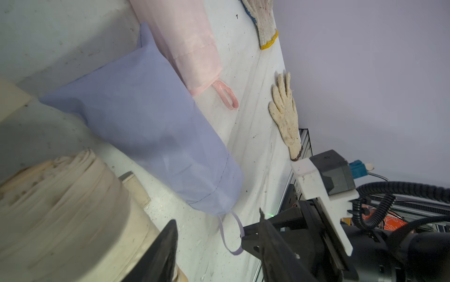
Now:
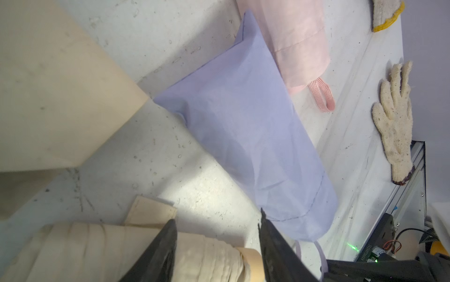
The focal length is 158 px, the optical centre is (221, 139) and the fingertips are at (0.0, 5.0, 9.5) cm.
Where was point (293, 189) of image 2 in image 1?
[201, 171]
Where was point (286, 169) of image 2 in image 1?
[192, 155]
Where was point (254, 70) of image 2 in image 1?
[151, 73]
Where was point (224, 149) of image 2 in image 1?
[129, 140]
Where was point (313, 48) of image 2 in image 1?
[202, 58]
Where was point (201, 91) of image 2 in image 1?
[97, 91]
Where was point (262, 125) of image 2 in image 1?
[163, 119]
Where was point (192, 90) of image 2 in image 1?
[86, 90]
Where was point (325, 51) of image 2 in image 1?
[215, 61]
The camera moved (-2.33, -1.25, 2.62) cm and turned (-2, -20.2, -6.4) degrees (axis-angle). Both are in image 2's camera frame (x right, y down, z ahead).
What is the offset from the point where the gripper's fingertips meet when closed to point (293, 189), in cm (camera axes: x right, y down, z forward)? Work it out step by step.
Match in image 1: (201, 171)
Lens distortion: small
With the camera's turn undone = (201, 171) rotated by (2, 20.2, 6.4) degrees = (254, 166)
Disparity in x = 254 - 293 = -39 px
Pixels from centre = 254 - 221 = 33 px
Depth = (focal length * move right - pixels from centre * move ahead) / disparity = (158 * (-2.33) - 33 * 2.62) / (-39) = (-368.14 - 86.46) / (-39) = -454.6 / (-39) = 11.7 cm
Right of the camera ~ 5.3 cm
Down from the camera ~ 3.5 cm
From the fingertips = (right, down, depth) - fingertips = (5.3, 3.5, 11.7) - (0.0, 5.0, 9.5) = (5.3, -1.5, 2.2) cm
Between the fingers? no
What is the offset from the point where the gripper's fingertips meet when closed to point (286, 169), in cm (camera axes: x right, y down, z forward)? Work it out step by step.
Match in image 1: (192, 155)
Lens distortion: small
With the camera's turn undone = (192, 155) rotated by (2, 20.2, 6.4) degrees = (247, 149)
Disparity in x = 247 - 286 = -39 px
Pixels from centre = 247 - 221 = 26 px
Depth = (focal length * move right - pixels from centre * move ahead) / disparity = (158 * (-2.33) - 26 * 2.62) / (-39) = (-368.14 - 68.12) / (-39) = -436.26 / (-39) = 11.2 cm
Right of the camera = (x - centre x) * depth / focal length = (286 - 221) * 11.2 / 158 = 4.6 cm
Down from the camera = (y - centre y) * depth / focal length = (169 - 139) * 11.2 / 158 = 2.1 cm
From the fingertips = (right, down, depth) - fingertips = (4.6, 2.1, 11.2) - (0.0, 5.0, 9.5) = (4.6, -2.9, 1.7) cm
Between the fingers? no
